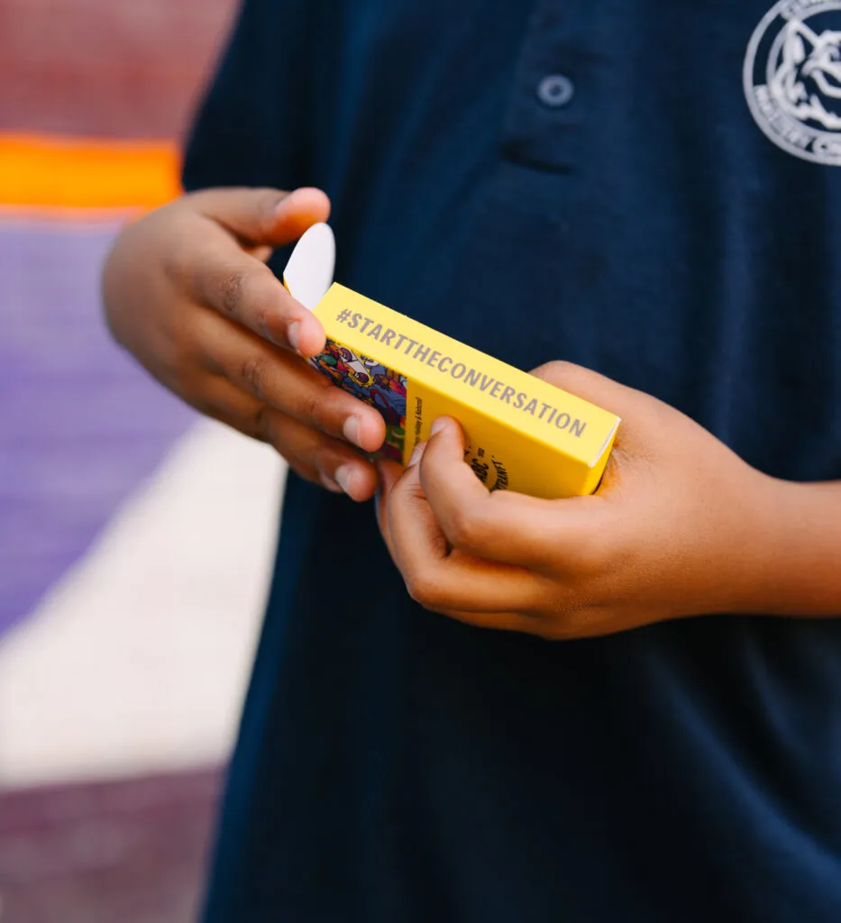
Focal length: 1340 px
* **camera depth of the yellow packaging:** 354 millimeters.
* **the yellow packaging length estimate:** 88 millimeters.
